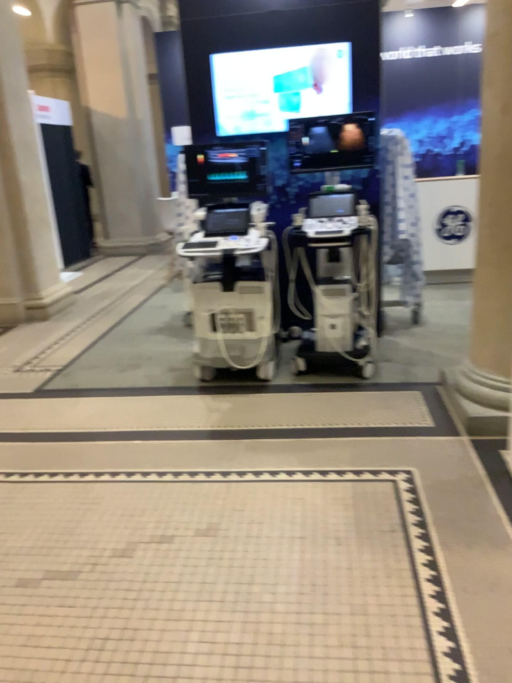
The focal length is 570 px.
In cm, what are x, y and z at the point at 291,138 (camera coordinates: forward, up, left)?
(402, 137, -25)

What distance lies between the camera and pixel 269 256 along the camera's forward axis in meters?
4.07

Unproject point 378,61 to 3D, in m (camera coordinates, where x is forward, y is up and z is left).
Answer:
(3.96, 1.89, -0.86)

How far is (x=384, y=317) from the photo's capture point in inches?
187

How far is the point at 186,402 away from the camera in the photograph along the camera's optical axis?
11.9 ft

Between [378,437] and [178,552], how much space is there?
4.13 feet

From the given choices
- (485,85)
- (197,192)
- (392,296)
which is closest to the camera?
(485,85)

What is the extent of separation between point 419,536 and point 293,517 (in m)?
0.51

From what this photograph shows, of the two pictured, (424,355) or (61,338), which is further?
(61,338)

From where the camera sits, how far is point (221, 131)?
4.17 m

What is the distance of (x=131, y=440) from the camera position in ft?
10.4

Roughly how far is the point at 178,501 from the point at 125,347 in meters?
2.32

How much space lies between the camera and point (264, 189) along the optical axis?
3.78 meters

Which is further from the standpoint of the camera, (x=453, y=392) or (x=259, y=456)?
(x=453, y=392)

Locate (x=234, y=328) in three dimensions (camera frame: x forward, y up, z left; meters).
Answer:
(3.94, 0.04, 0.14)

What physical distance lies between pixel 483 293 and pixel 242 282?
1573 millimetres

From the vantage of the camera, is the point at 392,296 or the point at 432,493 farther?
the point at 392,296

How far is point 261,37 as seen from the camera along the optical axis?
4051mm

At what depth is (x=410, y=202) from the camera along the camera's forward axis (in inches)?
173

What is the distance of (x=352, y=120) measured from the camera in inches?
159

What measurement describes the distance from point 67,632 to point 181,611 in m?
0.38

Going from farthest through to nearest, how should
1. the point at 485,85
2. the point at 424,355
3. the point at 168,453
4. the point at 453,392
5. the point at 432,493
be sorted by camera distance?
1. the point at 424,355
2. the point at 453,392
3. the point at 168,453
4. the point at 485,85
5. the point at 432,493

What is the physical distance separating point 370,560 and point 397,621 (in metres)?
0.30
